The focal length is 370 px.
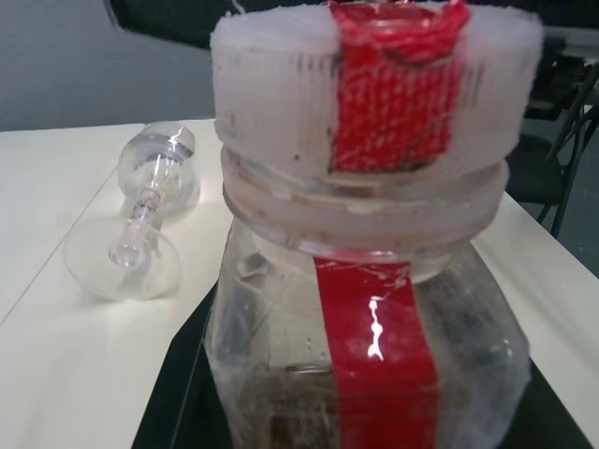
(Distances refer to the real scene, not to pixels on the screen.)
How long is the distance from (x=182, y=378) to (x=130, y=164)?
1.078ft

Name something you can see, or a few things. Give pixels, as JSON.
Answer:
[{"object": "wine glass", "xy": [140, 224]}]

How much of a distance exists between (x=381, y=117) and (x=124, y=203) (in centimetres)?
30.1

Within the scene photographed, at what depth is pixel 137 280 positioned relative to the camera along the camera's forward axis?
251mm

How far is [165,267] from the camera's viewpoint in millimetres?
259

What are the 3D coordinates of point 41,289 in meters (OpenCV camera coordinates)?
(-0.179, 0.045, 0.253)

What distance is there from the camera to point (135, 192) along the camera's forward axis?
334mm

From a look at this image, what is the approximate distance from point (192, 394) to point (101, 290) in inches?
8.71

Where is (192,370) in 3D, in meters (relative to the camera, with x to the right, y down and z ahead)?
(-0.018, 0.025, 0.062)

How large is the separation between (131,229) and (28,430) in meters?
0.133

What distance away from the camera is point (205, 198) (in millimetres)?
328

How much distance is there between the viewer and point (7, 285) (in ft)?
0.847

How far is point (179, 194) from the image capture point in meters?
0.333

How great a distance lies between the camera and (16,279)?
0.863ft

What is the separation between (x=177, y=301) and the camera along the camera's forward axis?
9.41 inches
